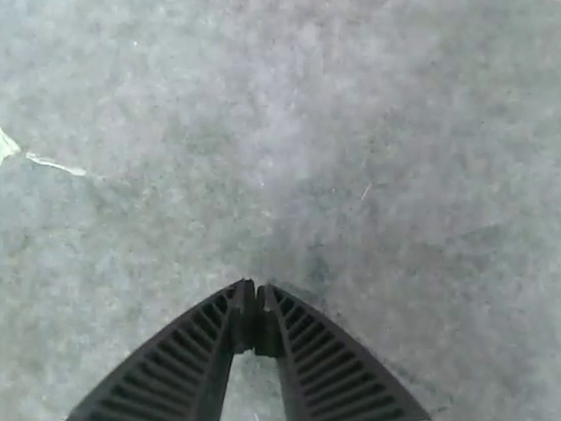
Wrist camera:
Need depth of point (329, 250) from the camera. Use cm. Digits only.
13.4
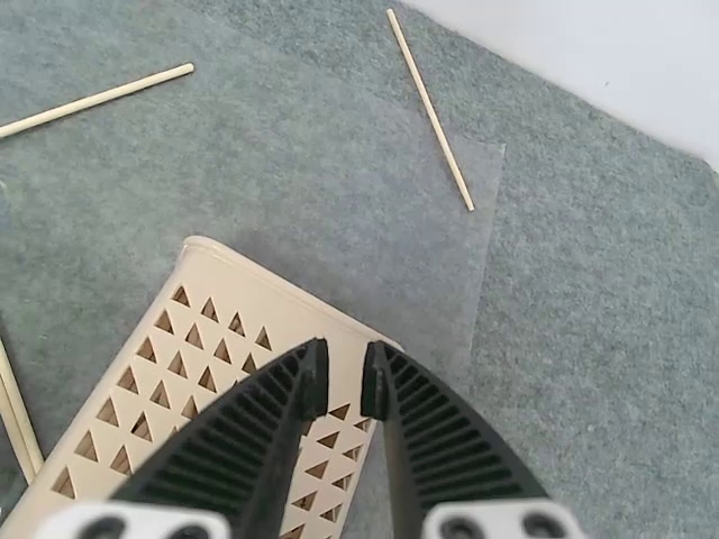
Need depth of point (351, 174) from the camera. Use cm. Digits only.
39.7
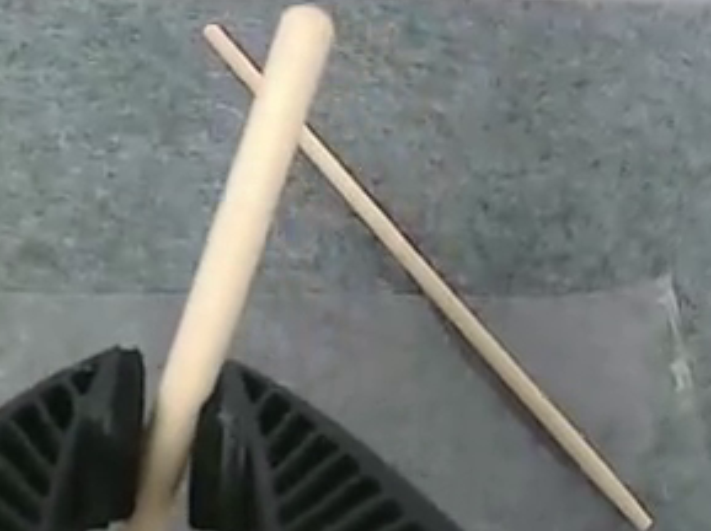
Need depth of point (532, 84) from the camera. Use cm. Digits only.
36.5
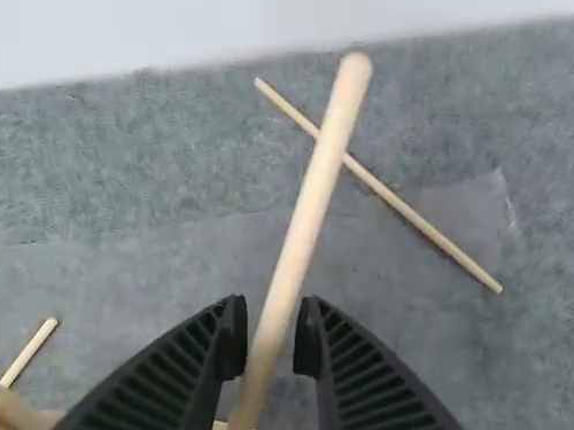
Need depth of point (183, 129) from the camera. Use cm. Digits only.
32.7
